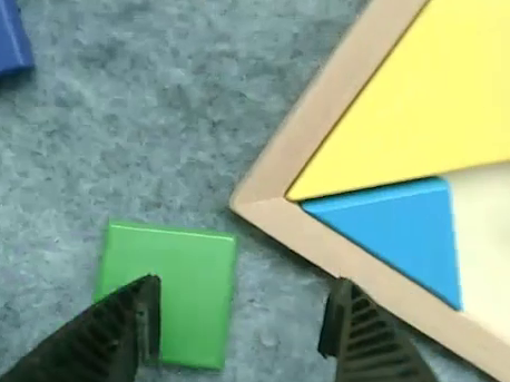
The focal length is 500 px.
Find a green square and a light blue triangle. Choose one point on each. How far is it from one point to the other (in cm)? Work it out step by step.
Green square: at (170, 285), depth ≈ 14.0 cm
Light blue triangle: at (398, 231), depth ≈ 13.1 cm
Difference across the image ≈ 6.1 cm
Depth difference = 14.0 - 13.1 = 0.9 cm
Total distance = √(difference across the image² + depth difference²) = √(6.1² + 0.9²) = 6.2 cm
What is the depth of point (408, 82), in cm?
12.3
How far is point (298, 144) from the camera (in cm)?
13.0
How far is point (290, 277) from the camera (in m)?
0.14
